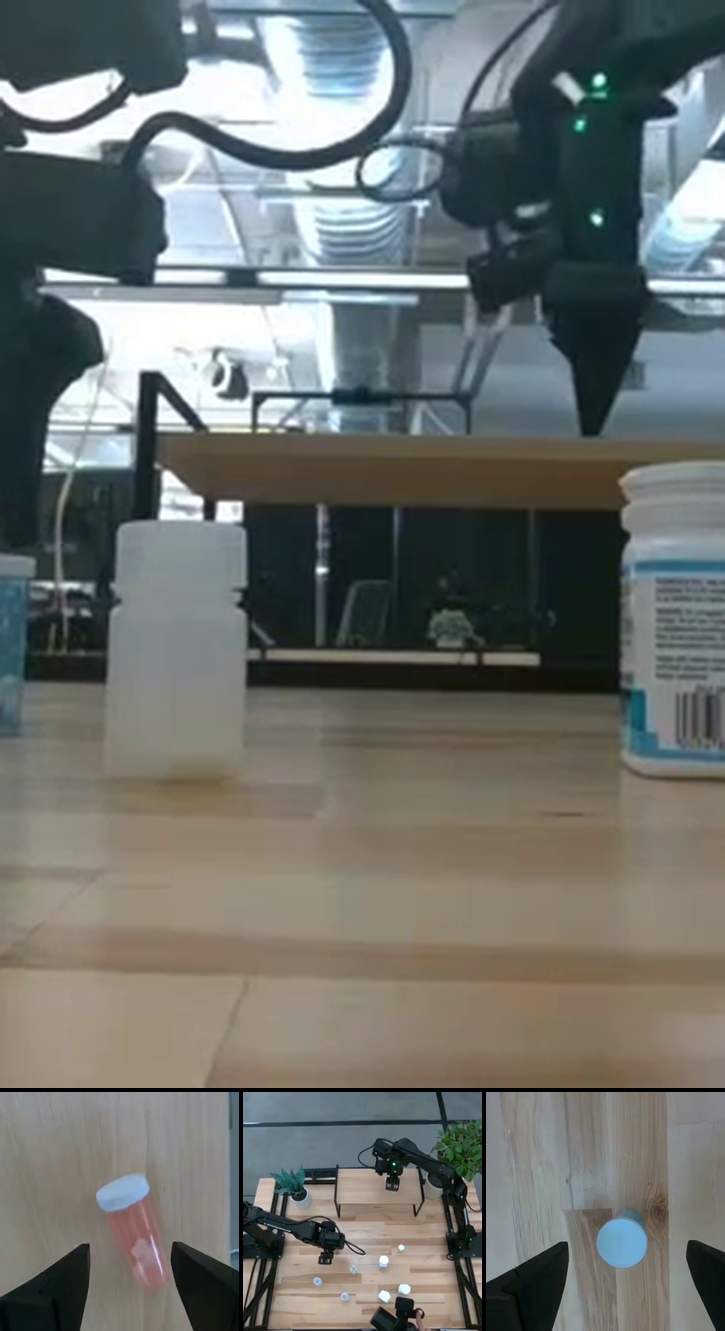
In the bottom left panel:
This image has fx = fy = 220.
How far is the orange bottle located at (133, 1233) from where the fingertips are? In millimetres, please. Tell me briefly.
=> 21mm.
